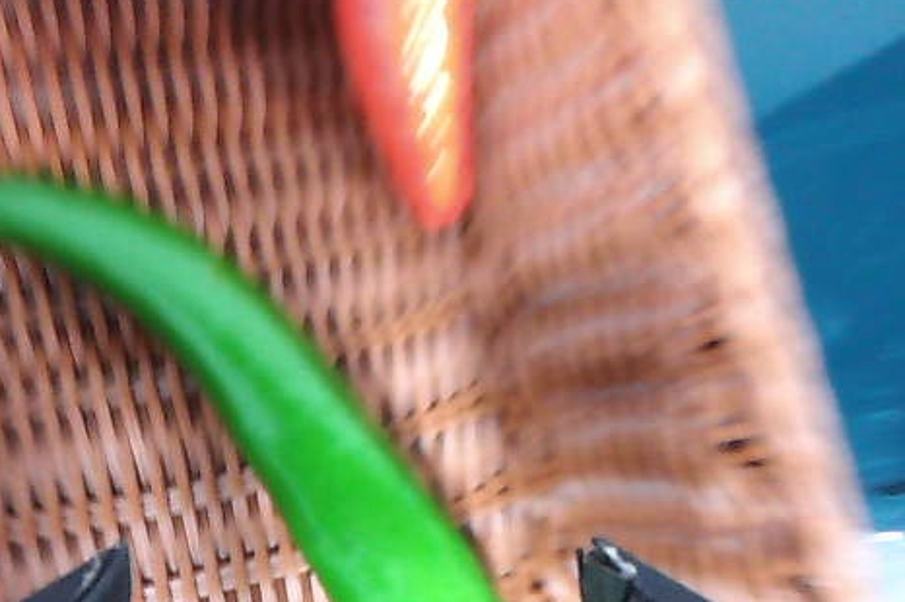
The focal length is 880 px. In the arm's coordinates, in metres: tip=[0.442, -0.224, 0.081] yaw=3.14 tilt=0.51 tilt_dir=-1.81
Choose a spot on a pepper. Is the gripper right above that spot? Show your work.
Pepper: at (290, 432)
Going straight down, the gripper lands at: (338, 562)
Gap right in the image: about -0.009 m
Gap up in the image: about 0.024 m
Image right, in the arm's axes = (cos(yaw), sin(yaw)) = (cos(3.14), sin(3.14)) = (-1.000, 0.002)
Image up, in the arm's axes = (-sin(yaw), cos(yaw)) = (-0.002, -1.000)
Move = gap right * image right + gap up * image up = -0.009 * (-1.000, 0.002) + 0.024 * (-0.002, -1.000) = (0.009, -0.024) m
New position = tip + move = (0.442, -0.224) + (0.009, -0.024) = (0.451, -0.248) m
Distance to move = sqrt(0.009^2 + (-0.024)^2) = 0.026 m
Lined up (within 0.02 m)? 0.026 >= 0.02, so no
